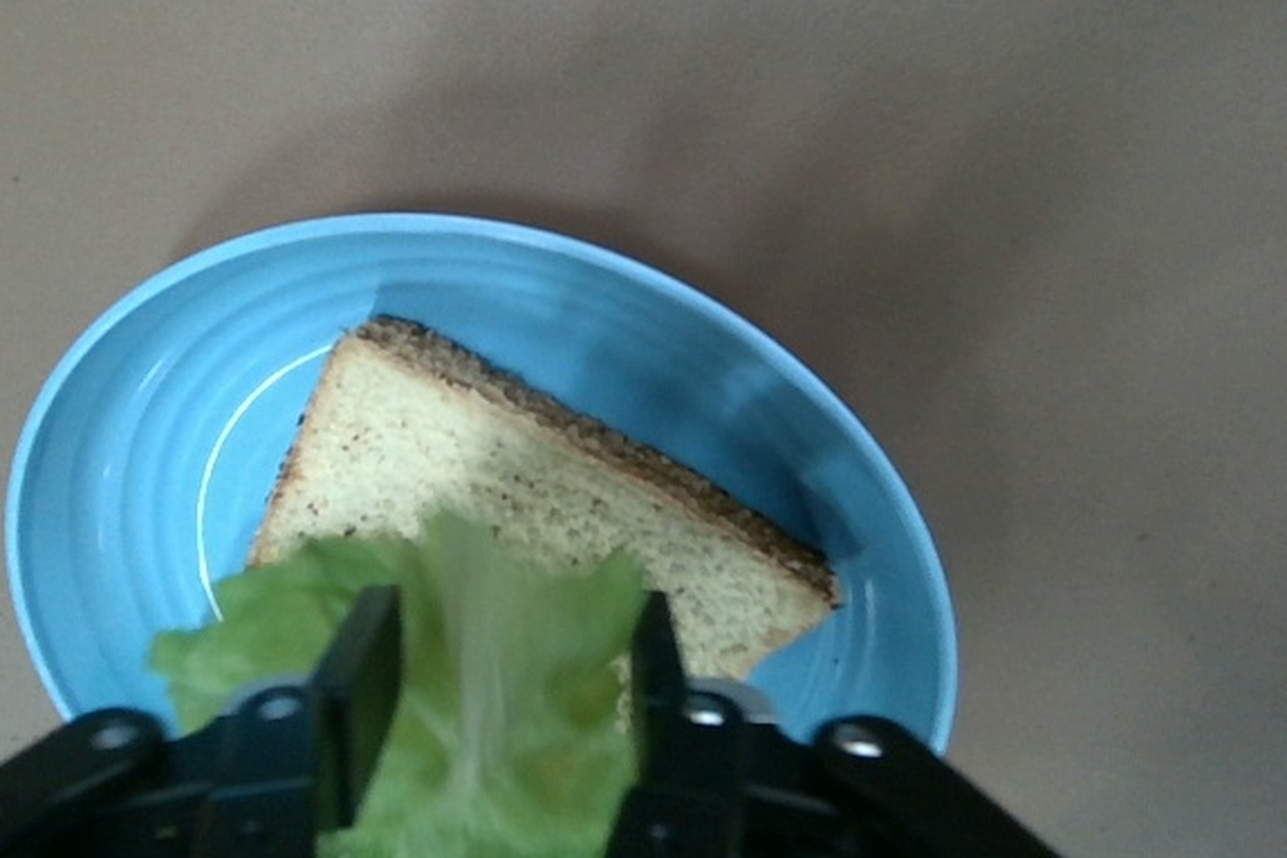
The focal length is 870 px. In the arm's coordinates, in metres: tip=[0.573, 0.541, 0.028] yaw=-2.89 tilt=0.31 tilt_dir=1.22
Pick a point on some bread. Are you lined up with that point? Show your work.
Bread: at (413, 426)
Spot straight below the gripper: (517, 639)
Offset right in the image ~ -0.024 m
Offset up in the image ~ 0.034 m
Image right, in the arm's axes = (cos(yaw), sin(yaw)) = (cos(-2.89), sin(-2.89)) = (-0.969, -0.249)
Image up, in the arm's axes = (-sin(yaw), cos(yaw)) = (0.249, -0.969)
Move = offset right * image right + offset up * image up = -0.024 * (-0.969, -0.249) + 0.034 * (0.249, -0.969) = (0.032, -0.027) m
Target = tip + move = (0.573, 0.541) + (0.032, -0.027) = (0.605, 0.514) m
Distance to move = sqrt(0.032**2 + (-0.027)**2) = 0.042 m
Lined up (within 0.02 m)? 0.042 >= 0.02, so no
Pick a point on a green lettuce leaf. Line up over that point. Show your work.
Green lettuce leaf: at (507, 758)
Spot straight below the gripper: (517, 639)
Offset right in the image ~ 0.001 m
Offset up in the image ~ -0.015 m
Image right, in the arm's axes = (cos(yaw), sin(yaw)) = (cos(-2.89), sin(-2.89)) = (-0.969, -0.249)
Image up, in the arm's axes = (-sin(yaw), cos(yaw)) = (0.249, -0.969)
Move = offset right * image right + offset up * image up = 0.001 * (-0.969, -0.249) + (-0.015) * (0.249, -0.969) = (-0.005, 0.014) m
Target = tip + move = (0.573, 0.541) + (-0.005, 0.014) = (0.568, 0.555) m
Distance to move = sqrt((-0.005)**2 + 0.014**2) = 0.015 m
Lined up already (within 0.02 m)? 0.015 < 0.02, so yes
